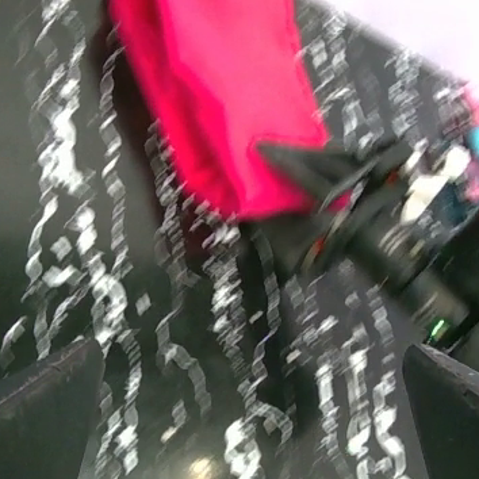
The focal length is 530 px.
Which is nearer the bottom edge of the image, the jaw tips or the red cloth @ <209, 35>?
The jaw tips.

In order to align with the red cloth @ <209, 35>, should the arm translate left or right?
Left.

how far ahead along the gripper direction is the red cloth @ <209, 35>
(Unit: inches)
Approx. 13.8 inches.

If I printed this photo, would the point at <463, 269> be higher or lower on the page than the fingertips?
Higher.

